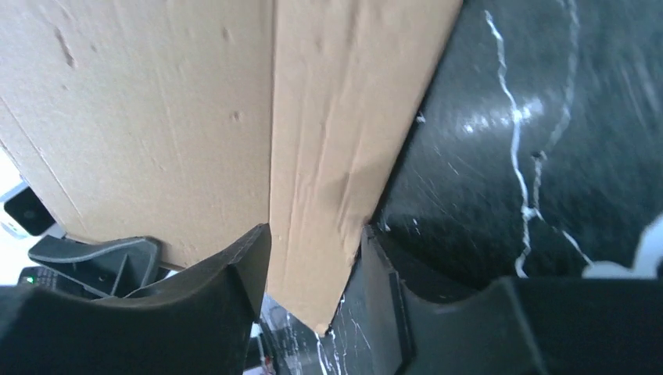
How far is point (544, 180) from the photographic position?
0.246 ft

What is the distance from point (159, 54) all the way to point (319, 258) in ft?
0.453

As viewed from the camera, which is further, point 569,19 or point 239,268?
point 239,268

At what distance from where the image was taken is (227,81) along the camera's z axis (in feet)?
0.504

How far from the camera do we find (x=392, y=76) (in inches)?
4.30

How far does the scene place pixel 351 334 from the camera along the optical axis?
21.3 cm

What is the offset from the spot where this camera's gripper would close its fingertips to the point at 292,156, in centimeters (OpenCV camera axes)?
(-1.1, -3.4, 1.3)

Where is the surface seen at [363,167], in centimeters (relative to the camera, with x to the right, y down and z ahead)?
(1.3, -1.0, 13.9)

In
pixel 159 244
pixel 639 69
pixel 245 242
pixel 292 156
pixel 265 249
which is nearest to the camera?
pixel 639 69

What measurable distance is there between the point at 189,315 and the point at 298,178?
0.110m

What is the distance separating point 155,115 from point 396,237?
5.81 inches

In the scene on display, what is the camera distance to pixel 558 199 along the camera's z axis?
7.3cm

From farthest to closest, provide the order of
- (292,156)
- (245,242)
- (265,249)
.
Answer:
(292,156), (265,249), (245,242)

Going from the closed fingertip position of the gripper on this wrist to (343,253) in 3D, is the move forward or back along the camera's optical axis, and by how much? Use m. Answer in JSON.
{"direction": "forward", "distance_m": 0.038}

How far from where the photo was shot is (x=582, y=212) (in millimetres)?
68

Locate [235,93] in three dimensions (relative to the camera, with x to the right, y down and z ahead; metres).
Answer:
(-0.044, -0.045, 0.156)

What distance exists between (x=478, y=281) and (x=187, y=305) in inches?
3.14

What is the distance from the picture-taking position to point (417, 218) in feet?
0.408

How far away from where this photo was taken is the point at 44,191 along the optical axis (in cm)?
28.6

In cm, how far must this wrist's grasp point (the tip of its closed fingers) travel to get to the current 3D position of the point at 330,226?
3.0

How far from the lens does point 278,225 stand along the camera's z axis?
206 mm

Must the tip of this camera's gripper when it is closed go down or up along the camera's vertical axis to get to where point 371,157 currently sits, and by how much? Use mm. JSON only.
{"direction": "up", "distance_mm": 31}

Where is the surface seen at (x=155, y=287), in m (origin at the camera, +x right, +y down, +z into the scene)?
(-0.041, 0.022, 0.078)

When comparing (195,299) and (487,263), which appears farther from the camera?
(487,263)

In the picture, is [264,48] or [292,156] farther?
[292,156]

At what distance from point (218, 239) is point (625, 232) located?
228mm
